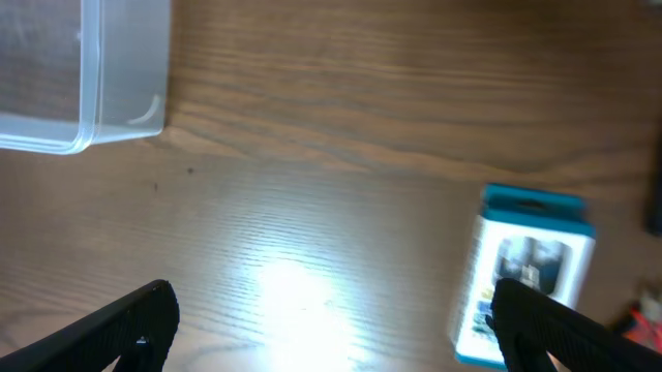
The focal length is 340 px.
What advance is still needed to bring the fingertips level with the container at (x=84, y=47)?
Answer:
14 cm or so.
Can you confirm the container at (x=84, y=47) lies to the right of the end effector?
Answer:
no
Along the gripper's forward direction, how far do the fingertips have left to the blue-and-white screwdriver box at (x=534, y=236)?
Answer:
Approx. 14 cm.
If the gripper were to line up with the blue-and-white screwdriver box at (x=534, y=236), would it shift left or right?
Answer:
From what I can see, right.
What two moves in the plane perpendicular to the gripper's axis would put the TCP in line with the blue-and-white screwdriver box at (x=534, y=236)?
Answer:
It's 16 cm to the right and 7 cm down.
